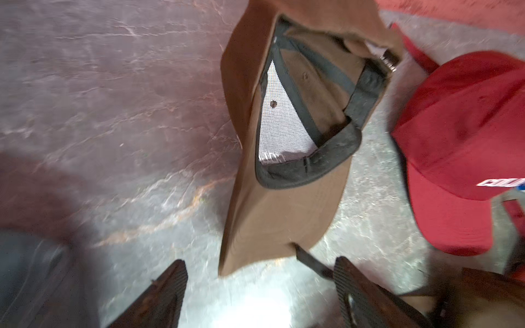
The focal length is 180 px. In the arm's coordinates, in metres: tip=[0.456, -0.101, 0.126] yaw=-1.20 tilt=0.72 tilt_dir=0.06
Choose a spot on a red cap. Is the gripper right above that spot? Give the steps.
Red cap: at (458, 133)
Going straight down, the gripper lands at: (234, 234)
Offset right in the picture ≈ 0.249 m
Offset up in the picture ≈ 0.106 m
Picture right, in the arm's axes = (cos(yaw), sin(yaw)) = (cos(-1.20), sin(-1.20)) = (0.362, -0.932)
Picture up, in the arm's axes = (-sin(yaw), cos(yaw)) = (0.932, 0.362)
Move = offset right * picture right + offset up * picture up = 0.249 * (0.362, -0.932) + 0.106 * (0.932, 0.362) = (0.189, -0.194) m
Target = tip + move = (0.456, -0.101) + (0.189, -0.194) = (0.645, -0.295) m
Distance to move = sqrt(0.189^2 + (-0.194)^2) = 0.271 m
Lined up (within 0.02 m)? 0.271 >= 0.02, so no
